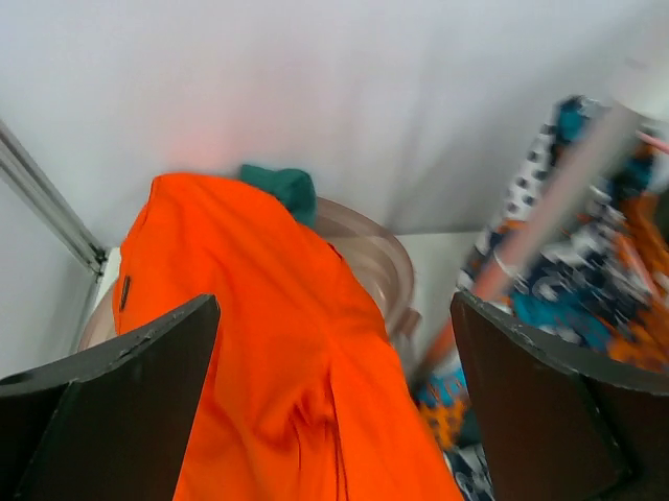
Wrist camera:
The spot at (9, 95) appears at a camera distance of 44 cm.
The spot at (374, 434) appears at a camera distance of 39 cm.
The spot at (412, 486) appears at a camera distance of 39 cm.
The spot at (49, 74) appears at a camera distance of 42 cm.
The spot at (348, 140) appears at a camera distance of 51 cm.
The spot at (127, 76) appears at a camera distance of 42 cm.
